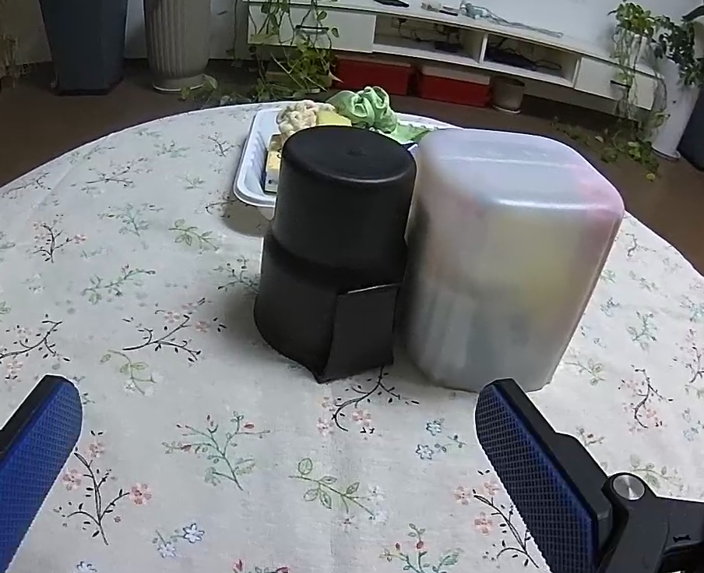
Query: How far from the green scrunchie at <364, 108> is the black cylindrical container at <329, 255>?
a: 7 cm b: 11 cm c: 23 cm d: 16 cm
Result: c
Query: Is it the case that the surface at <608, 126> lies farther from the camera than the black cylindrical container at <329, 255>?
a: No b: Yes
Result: b
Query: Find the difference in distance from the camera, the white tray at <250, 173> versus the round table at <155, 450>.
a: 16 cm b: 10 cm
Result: a
